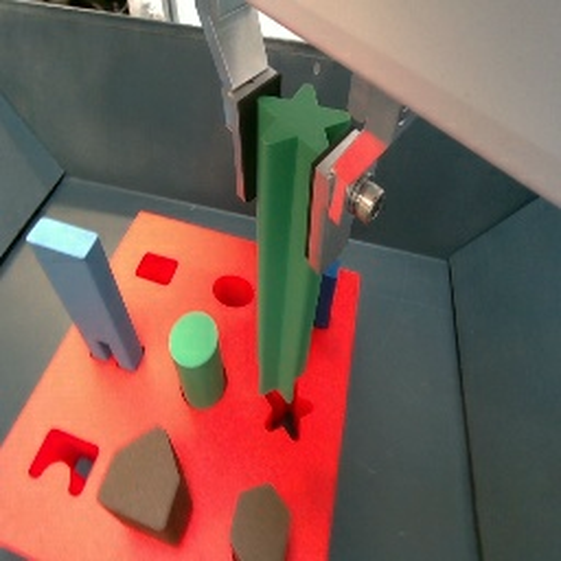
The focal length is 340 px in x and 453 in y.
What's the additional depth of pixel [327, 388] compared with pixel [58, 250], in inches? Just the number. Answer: 2.8
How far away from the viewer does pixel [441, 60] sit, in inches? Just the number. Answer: 2.5
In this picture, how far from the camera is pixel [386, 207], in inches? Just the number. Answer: 15.1
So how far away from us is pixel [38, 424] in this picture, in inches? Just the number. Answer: 9.7
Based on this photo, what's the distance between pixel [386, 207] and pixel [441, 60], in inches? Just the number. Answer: 13.3
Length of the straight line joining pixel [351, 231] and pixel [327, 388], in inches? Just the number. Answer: 7.3
